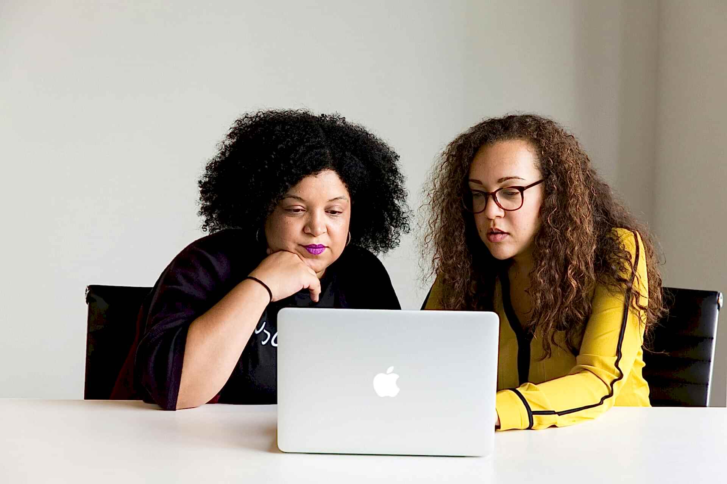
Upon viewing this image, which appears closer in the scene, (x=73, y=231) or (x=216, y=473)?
(x=216, y=473)

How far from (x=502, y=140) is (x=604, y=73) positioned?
6.05 feet

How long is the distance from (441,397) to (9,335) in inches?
93.1

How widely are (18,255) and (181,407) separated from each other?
1848 millimetres

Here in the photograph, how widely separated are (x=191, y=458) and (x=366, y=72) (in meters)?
2.36

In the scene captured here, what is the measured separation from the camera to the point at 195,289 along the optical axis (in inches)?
59.3

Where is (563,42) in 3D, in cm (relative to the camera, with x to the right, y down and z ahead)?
(88, -88, 325)

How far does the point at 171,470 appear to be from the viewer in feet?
3.33

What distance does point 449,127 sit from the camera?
10.5 feet

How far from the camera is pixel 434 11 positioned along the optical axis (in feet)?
10.5

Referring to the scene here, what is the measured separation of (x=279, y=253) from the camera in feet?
5.16

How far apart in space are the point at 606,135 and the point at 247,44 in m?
1.61

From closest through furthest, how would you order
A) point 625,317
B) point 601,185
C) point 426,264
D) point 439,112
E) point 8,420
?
point 8,420, point 625,317, point 601,185, point 426,264, point 439,112

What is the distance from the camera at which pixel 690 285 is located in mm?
2906

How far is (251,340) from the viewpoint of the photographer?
1588 mm

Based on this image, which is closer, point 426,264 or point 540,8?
point 426,264

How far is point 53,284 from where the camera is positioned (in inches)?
115

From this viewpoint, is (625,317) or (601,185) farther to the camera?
(601,185)

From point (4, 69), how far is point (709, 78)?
2.71 meters

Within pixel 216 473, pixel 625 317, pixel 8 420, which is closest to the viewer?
pixel 216 473

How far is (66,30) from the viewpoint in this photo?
2904 millimetres

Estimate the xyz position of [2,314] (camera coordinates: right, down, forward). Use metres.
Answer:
(-1.41, 0.29, 2.88)

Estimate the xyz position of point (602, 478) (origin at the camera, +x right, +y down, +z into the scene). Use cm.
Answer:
(33, 33, 102)
